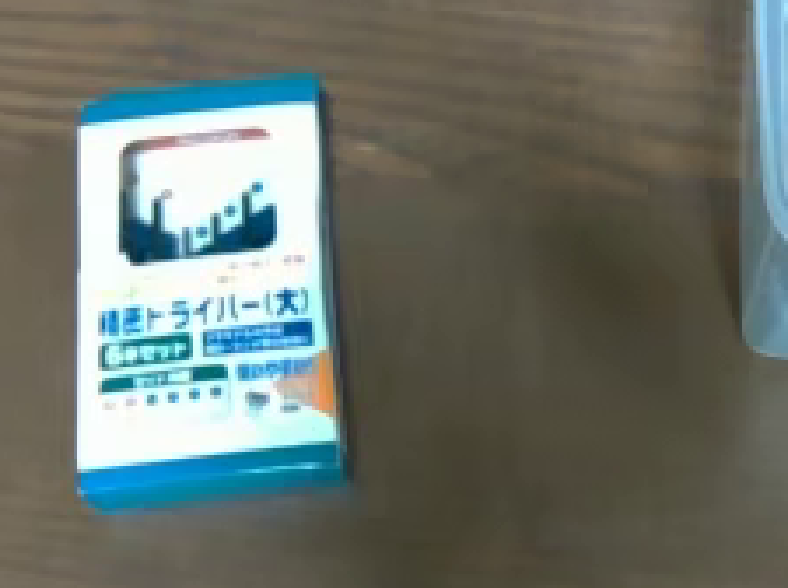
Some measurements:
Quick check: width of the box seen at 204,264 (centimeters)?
7.7
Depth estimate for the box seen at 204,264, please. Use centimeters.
34.8
